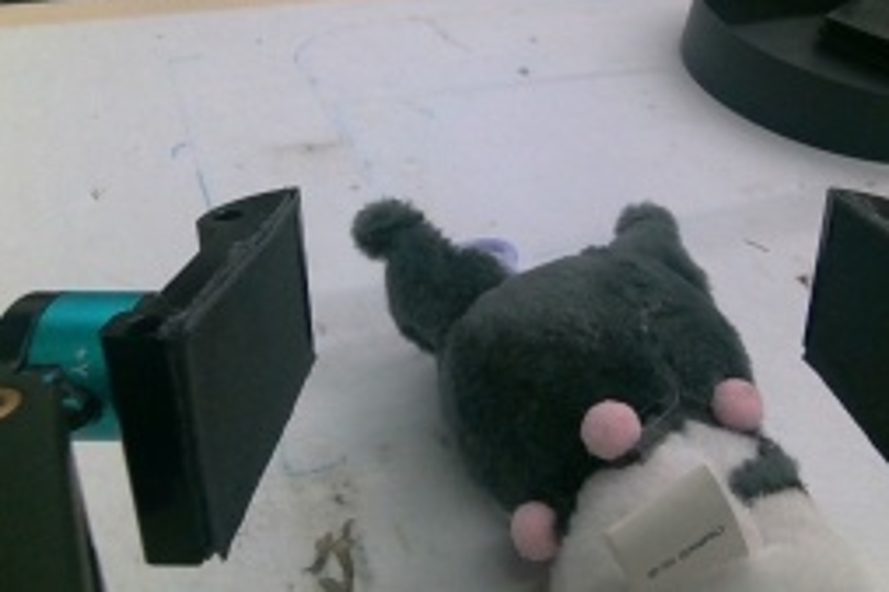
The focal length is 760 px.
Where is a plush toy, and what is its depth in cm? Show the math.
Location: (593, 366)
Edge pixels: (494, 494), (748, 360)
Size in pixels = √((748 - 494)² + (494 - 360)²) = 287 px
Physical size ≈ 5.8 cm
Distance from the camera = focal length × physical size / size in pixels = 760 × 5.8 / 287 = 15.4 cm
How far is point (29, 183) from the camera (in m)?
0.247
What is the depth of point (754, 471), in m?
0.128
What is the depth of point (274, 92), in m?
0.306
